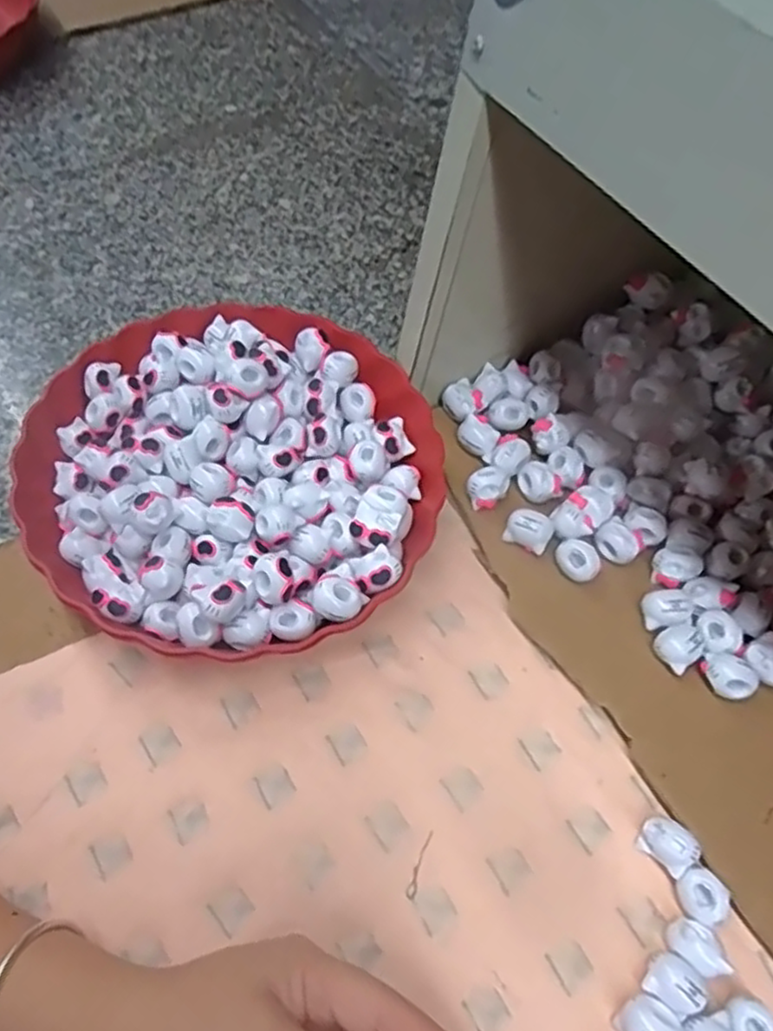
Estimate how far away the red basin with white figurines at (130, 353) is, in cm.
41.5
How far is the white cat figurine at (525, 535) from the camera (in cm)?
40.7
